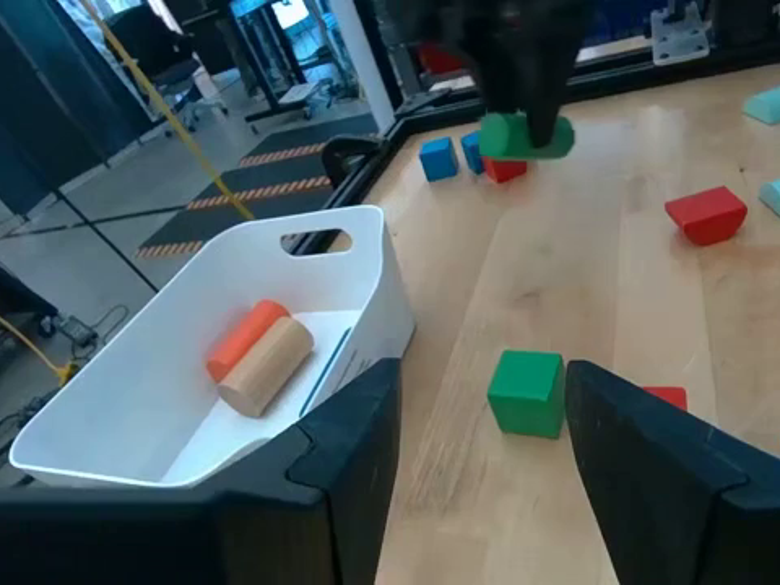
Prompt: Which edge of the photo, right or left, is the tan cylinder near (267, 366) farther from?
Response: right

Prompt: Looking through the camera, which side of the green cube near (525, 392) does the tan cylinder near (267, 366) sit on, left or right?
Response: left

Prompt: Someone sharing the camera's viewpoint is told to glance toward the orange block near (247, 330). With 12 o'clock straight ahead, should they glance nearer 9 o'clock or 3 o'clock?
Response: 9 o'clock

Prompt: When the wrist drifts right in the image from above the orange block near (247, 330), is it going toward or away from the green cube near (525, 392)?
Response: toward

